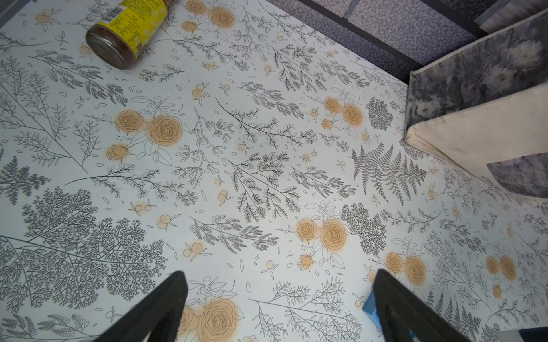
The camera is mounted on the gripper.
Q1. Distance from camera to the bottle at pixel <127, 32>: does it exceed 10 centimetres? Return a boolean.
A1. True

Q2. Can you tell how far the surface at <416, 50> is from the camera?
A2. 36.1 centimetres or so.

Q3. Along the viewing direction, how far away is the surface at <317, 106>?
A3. Close to 31.8 centimetres.

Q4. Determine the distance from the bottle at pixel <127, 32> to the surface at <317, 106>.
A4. I get 26.3 centimetres.

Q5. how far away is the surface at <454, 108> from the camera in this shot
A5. Close to 32.6 centimetres.

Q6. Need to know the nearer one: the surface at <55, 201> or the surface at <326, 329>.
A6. Should be the surface at <55, 201>.

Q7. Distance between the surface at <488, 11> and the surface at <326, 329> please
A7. Around 48.3 centimetres, point to point.

